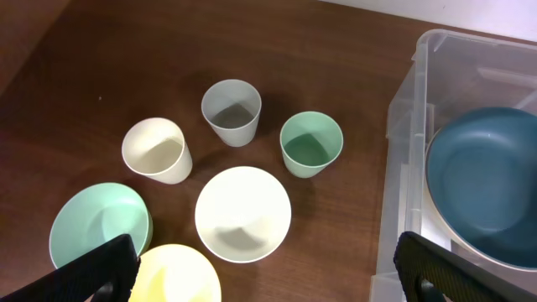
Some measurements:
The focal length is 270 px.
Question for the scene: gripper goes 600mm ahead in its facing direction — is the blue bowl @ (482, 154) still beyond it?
no
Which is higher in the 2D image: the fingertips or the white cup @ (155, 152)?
In the 2D image, the white cup @ (155, 152) appears higher than the fingertips.
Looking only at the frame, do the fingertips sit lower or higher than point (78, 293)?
In the frame, the fingertips appear higher than point (78, 293).
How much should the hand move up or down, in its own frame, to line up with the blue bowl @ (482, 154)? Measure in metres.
The TCP, moving up or down in the gripper's frame to center on the blue bowl @ (482, 154), needs to go 0.108m down.
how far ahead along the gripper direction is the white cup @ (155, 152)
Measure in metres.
I'd say 0.275m.
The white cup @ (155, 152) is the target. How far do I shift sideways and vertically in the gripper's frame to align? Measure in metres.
To line the gripper up with the white cup @ (155, 152) in its own frame, it should move 0.161m to the left and 0.098m down.
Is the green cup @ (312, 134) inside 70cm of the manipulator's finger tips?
yes
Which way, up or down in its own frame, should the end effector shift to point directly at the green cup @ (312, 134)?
In the gripper's own frame, the vertical direction toward the green cup @ (312, 134) is down.
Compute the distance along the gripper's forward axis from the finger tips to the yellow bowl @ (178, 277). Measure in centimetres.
The yellow bowl @ (178, 277) is 17.5cm ahead.
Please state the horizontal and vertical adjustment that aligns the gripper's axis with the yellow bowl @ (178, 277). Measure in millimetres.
To center the yellow bowl @ (178, 277) on the tool axis, the gripper moves 118mm to the left and 231mm down.
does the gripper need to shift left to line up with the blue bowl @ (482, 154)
no
